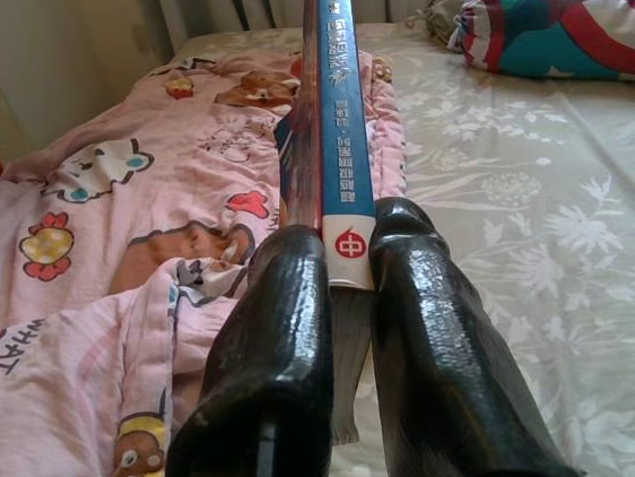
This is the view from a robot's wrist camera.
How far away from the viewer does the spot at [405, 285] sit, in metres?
0.069

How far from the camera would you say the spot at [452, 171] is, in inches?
28.2

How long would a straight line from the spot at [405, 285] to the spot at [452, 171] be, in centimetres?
68.8

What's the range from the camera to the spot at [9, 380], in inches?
16.2

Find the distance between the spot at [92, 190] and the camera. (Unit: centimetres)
71.9

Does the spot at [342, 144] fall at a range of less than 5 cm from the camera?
no

